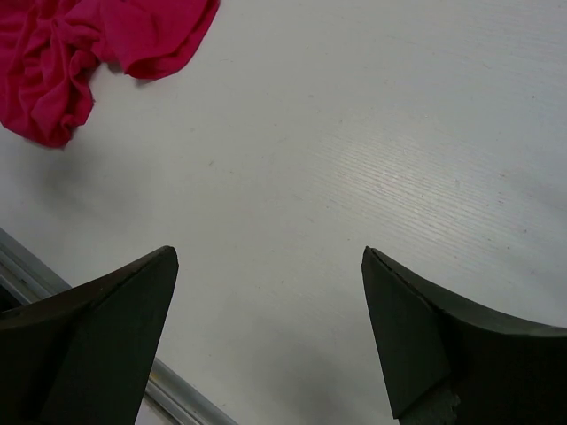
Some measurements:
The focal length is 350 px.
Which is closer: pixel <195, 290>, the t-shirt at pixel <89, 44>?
Pixel <195, 290>
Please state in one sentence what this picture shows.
The picture shows a mostly bare, pale tabletop with a crumpled pinkish-red cloth in the upper left corner and dark gripper fingers in the foreground.
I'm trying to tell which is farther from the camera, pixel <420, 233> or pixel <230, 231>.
Pixel <230, 231>
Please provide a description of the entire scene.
A pale, smooth work surface fills most of the view, with a crumpled pinkish-red piece of fabric lying in the upper left corner. A metallic rail runs diagonally along the edge of the surface at the lower left. Dark gripper fingers extend into the view from the lower left and lower right.
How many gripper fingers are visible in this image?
Two gripper fingers.
